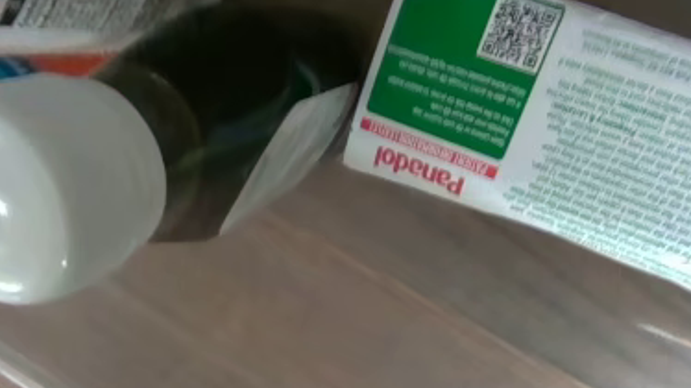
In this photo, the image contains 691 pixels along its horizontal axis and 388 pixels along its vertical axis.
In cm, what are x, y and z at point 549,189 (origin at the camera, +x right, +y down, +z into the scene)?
(4.6, -0.1, 13.7)

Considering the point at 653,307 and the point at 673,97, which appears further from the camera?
the point at 653,307

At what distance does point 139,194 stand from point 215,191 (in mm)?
21

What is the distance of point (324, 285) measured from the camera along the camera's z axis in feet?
0.64

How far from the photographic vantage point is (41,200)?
0.266 feet

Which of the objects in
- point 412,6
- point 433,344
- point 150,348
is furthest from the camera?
point 150,348

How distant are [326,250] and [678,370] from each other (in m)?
0.11

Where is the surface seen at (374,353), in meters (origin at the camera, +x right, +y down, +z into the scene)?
(0.009, 0.053, 0.196)

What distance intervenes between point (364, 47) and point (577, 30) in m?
0.06

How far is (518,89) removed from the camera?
0.14 m

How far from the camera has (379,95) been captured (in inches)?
5.66

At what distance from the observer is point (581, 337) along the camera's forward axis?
0.18 metres

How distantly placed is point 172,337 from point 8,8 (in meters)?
0.14

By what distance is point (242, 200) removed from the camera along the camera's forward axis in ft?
0.41

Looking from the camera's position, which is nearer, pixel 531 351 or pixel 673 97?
pixel 673 97

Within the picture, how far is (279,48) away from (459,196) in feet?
0.18

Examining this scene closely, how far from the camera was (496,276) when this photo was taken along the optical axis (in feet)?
0.59

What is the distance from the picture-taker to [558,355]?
179 mm

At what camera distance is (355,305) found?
0.637 ft

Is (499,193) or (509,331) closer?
(499,193)

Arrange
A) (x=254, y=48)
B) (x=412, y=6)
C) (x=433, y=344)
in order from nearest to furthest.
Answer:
(x=254, y=48) → (x=412, y=6) → (x=433, y=344)

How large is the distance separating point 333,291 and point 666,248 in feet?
0.32

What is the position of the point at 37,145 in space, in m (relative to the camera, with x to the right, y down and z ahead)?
(-0.042, -0.007, 0.081)
